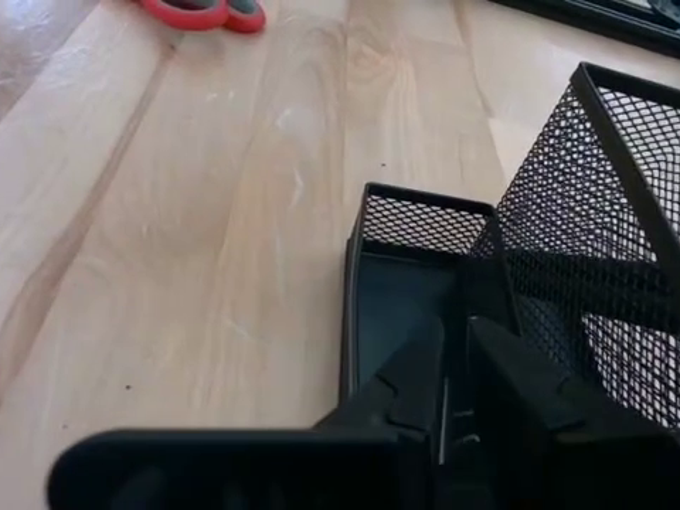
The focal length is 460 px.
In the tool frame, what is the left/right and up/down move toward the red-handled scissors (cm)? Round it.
11 centimetres to the left, then 9 centimetres up
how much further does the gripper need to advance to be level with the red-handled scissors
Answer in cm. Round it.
approximately 21 centimetres
